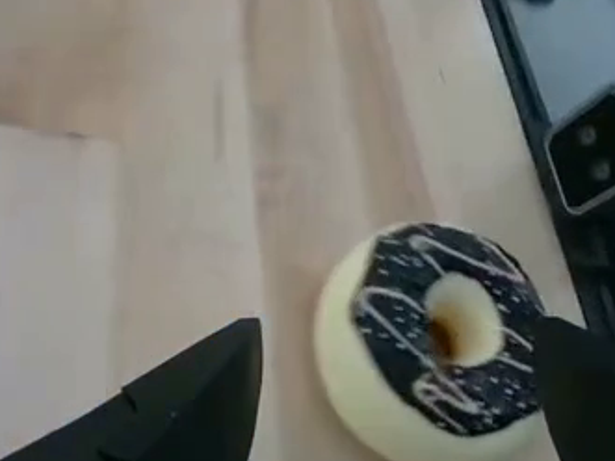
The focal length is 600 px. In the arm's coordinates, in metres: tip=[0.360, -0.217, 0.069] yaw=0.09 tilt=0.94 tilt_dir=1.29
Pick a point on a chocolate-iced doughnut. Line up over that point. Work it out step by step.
Chocolate-iced doughnut: pixel (435, 346)
Going straight down, the gripper lands at: (261, 423)
Gap right in the picture ~ 0.044 m
Gap up in the picture ~ 0.022 m
Picture right, in the arm's axes = (cos(yaw), sin(yaw)) = (cos(0.09), sin(0.09)) = (0.996, 0.090)
Picture up, in the arm's axes = (-sin(yaw), cos(yaw)) = (-0.090, 0.996)
Move = gap right * picture right + gap up * picture up = 0.044 * (0.996, 0.090) + 0.022 * (-0.090, 0.996) = (0.042, 0.026) m
Target = tip + move = (0.360, -0.217) + (0.042, 0.026) = (0.402, -0.191) m
Length of the move = sqrt(0.042**2 + 0.026**2) = 0.049 m
Lined up to begin with (within 0.02 m)? 0.049 >= 0.02, so no
